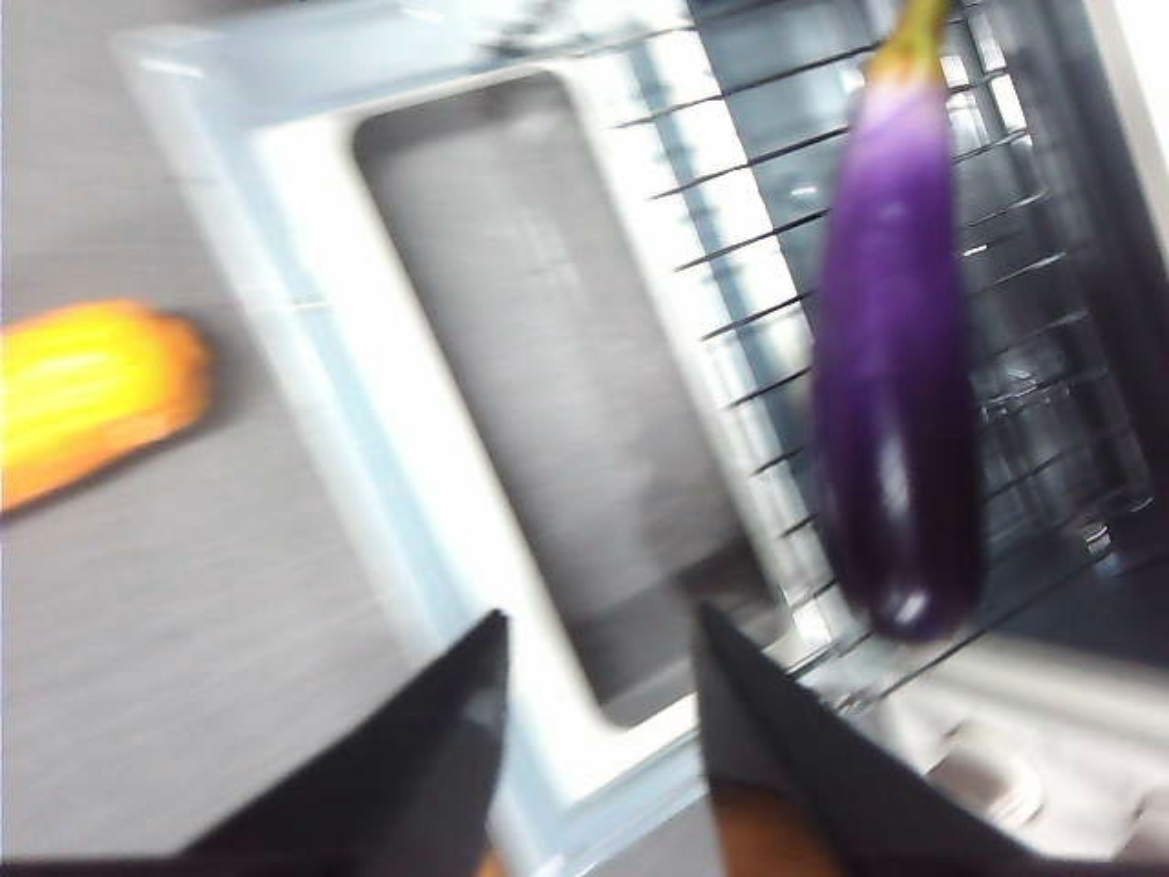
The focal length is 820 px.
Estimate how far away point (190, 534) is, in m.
0.274
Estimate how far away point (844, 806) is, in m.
0.071
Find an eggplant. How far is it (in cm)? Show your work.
Position in the image: (890, 366)
Opposite edges: (875, 55), (906, 639)
Apparent span = √((906 − 875)² + (639 − 55)²) = 585 px
Physical span ≈ 18.5 cm
Distance = focal length × physical span ÷ apparent span = 820 × 18.5 ÷ 585 = 25.9 cm
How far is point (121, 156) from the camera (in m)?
0.268
